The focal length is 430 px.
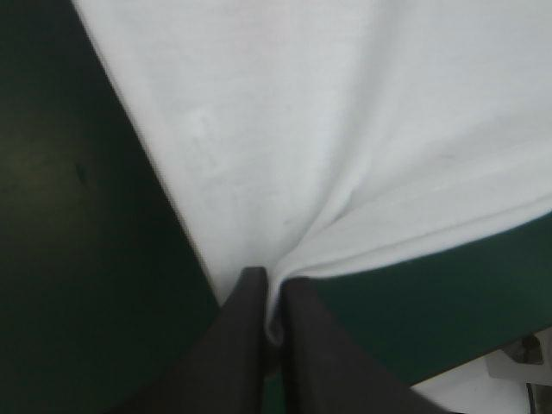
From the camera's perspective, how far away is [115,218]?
0.178 metres

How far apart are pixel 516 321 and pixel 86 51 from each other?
24.0 cm

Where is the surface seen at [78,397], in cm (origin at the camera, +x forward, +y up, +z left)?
(19.1, -9.4, 8.6)

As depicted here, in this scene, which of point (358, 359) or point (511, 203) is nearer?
point (358, 359)

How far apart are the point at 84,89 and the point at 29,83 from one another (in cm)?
1.9

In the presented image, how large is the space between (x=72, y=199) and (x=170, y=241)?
42 millimetres

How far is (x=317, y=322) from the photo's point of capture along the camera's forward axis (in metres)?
0.087

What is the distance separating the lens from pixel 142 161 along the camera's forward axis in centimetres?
17.3

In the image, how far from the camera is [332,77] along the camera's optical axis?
0.578 ft

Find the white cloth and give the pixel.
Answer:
(345, 147)

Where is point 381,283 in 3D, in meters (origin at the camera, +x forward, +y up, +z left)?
(0.207, -0.047, -0.053)

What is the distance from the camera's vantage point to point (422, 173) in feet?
0.636

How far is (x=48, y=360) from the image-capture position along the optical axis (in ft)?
0.608

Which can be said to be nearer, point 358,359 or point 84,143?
point 358,359

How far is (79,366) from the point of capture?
188mm

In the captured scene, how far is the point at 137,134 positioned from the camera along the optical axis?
0.169m

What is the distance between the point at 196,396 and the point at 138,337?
0.471 ft

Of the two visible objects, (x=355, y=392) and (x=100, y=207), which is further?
(x=100, y=207)
